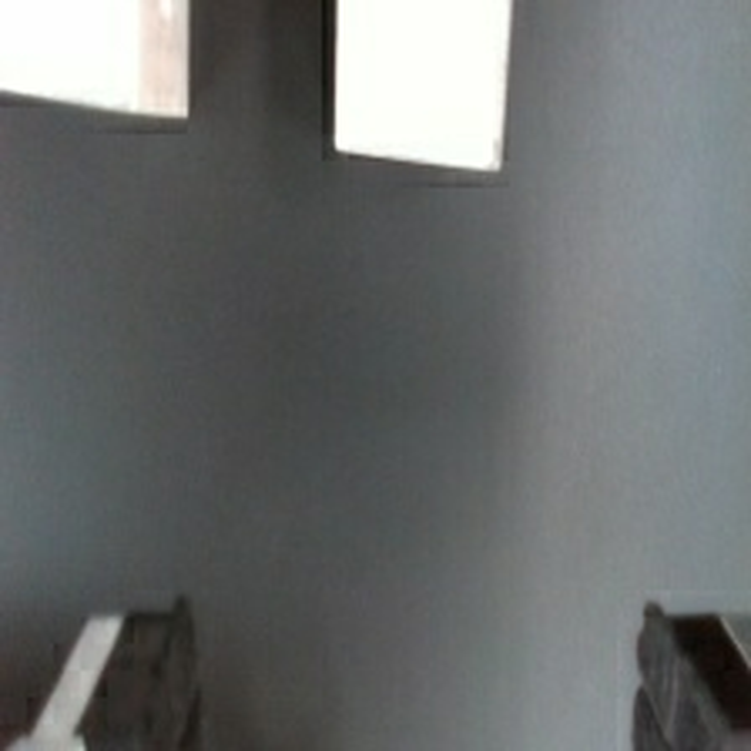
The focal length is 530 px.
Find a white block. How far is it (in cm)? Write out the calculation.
Pixel: (417, 78)
Edge pixels: (336, 85), (504, 85)
Size in pixels = 504 - 336 = 168 px
True size ≈ 3.0 cm
Depth = focal length · true size / size in pixels = 530 · 3.0 / 168 = 9.5 cm
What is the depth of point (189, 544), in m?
0.14
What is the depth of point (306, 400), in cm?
13.4
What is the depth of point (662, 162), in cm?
13.0
